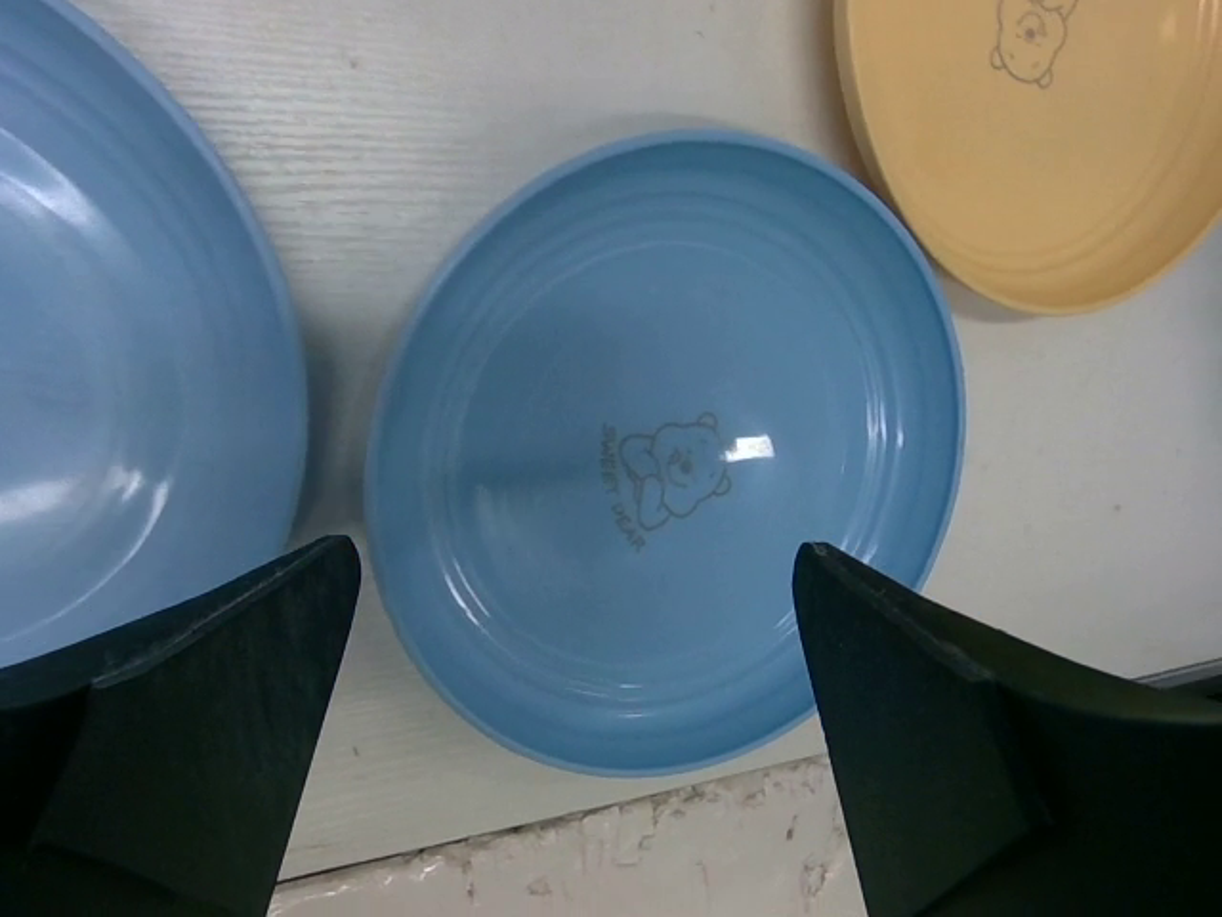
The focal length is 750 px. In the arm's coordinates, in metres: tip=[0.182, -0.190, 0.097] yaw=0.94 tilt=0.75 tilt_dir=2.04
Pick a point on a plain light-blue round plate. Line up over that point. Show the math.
Plain light-blue round plate: at (659, 451)
Spot straight below the gripper: (482, 473)
Error right in the image ≈ 0.058 m
Error up in the image ≈ 0.002 m
Image right, in the arm's axes = (cos(yaw), sin(yaw)) = (cos(0.94), sin(0.94)) = (0.590, 0.808)
Image up, in the arm's axes = (-sin(yaw), cos(yaw)) = (-0.808, 0.590)
Move = error right × image right + error up × image up = 0.058 × (0.590, 0.808) + 0.002 × (-0.808, 0.590) = (0.033, 0.048) m
Goal = tip + move = (0.182, -0.190) + (0.033, 0.048) = (0.215, -0.142) m
Distance to move = √(0.033² + 0.048²) = 0.058 m
Lined up before the move (within 0.02 m)? 0.058 ≥ 0.02, so no
